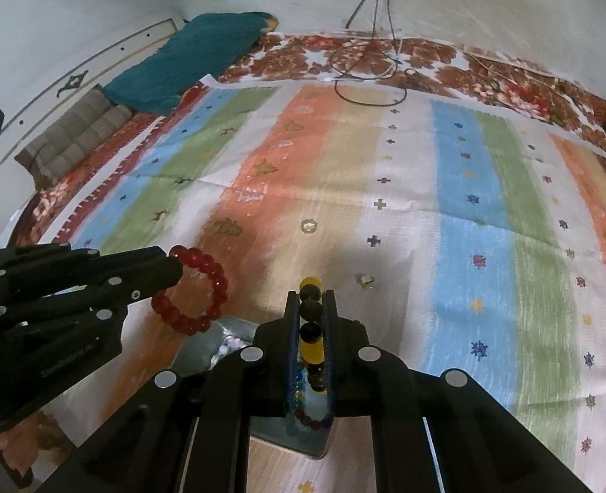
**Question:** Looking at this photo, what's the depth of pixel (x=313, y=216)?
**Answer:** approx. 38.0 cm

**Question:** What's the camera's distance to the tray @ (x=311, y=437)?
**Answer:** approx. 21.4 cm

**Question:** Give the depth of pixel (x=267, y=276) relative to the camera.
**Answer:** approx. 33.0 cm

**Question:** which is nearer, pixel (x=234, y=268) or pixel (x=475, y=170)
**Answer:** pixel (x=234, y=268)

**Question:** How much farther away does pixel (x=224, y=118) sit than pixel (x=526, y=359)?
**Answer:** approx. 36.5 cm

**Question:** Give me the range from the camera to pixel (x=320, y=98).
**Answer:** approx. 58.3 cm

